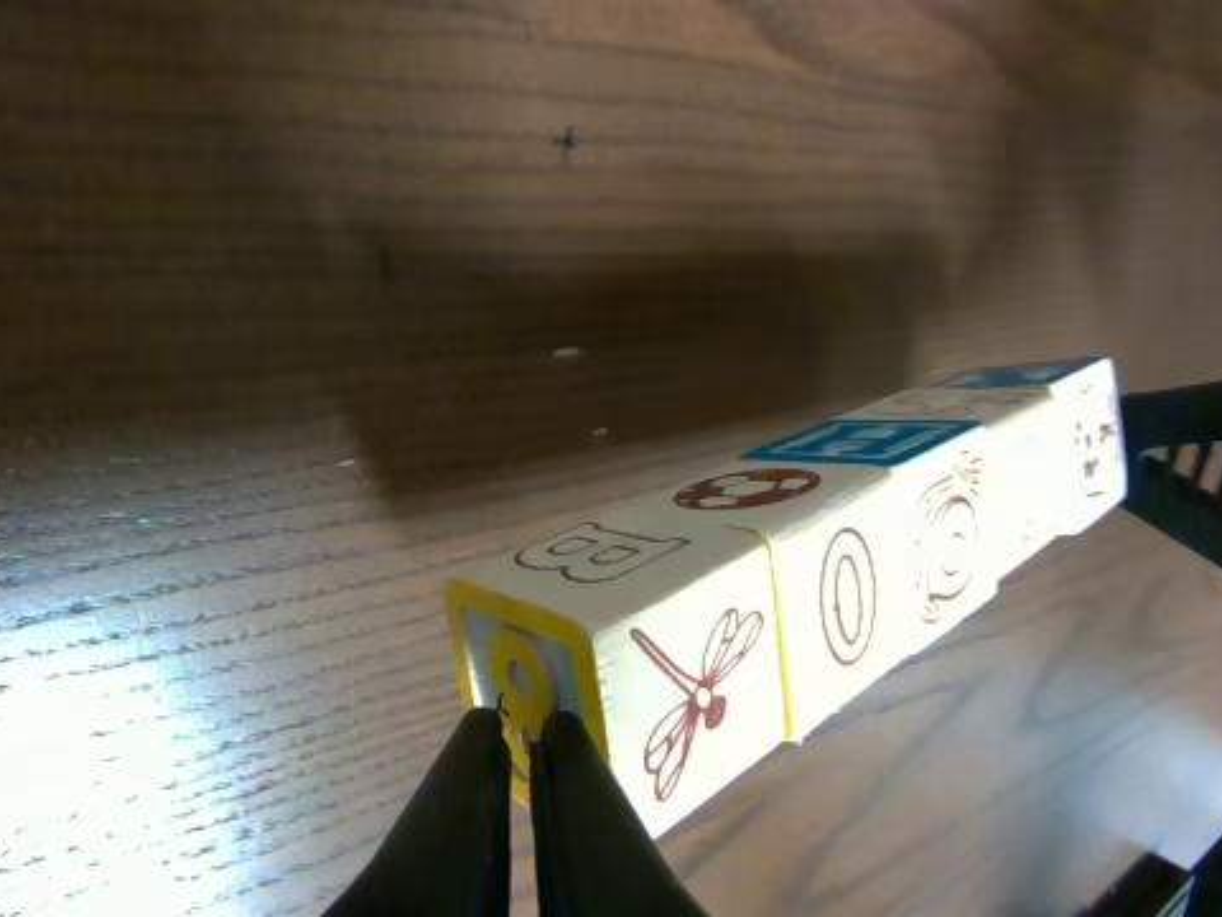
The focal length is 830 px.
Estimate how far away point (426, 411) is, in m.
0.14
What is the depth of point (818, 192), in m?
0.18
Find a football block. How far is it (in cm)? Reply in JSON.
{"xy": [696, 620], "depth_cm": 9.8}
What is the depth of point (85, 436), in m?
0.11
